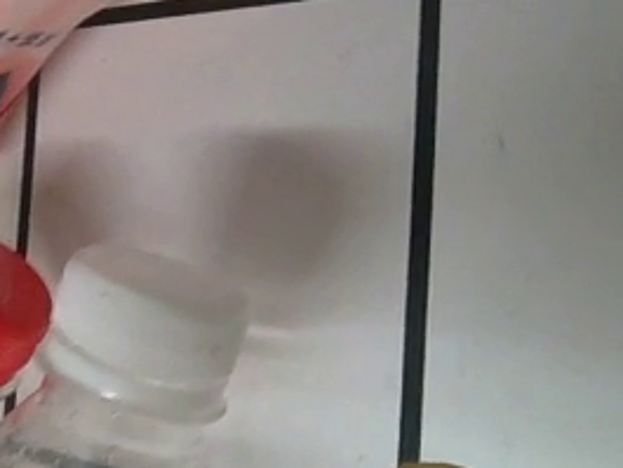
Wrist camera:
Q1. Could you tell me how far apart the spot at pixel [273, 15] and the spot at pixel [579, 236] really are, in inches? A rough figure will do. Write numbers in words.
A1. three inches

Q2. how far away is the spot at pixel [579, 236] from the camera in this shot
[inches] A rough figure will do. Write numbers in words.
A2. six inches

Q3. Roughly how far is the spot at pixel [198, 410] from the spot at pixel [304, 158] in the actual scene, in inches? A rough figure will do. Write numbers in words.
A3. two inches

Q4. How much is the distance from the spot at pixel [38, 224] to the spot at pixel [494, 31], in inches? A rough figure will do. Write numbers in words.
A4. four inches

